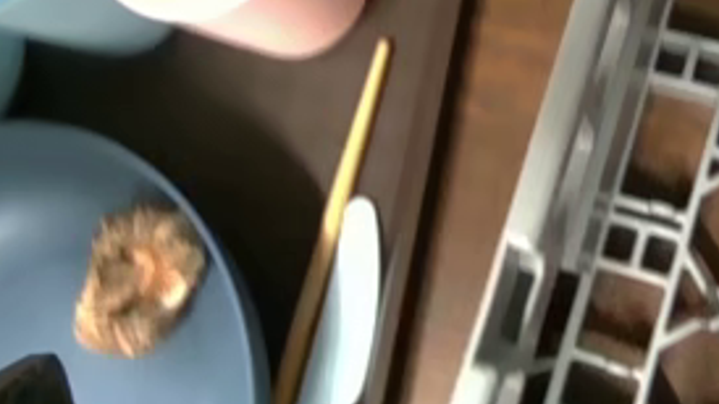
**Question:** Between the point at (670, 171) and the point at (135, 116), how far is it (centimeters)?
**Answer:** 21.5

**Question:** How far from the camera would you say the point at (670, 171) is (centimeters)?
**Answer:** 28.9

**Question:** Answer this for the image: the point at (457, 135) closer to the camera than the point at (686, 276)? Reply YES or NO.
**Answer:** NO

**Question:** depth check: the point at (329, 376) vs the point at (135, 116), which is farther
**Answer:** point at (135, 116)

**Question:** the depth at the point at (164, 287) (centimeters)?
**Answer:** 33.1

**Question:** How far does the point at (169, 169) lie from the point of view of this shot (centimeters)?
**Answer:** 35.9

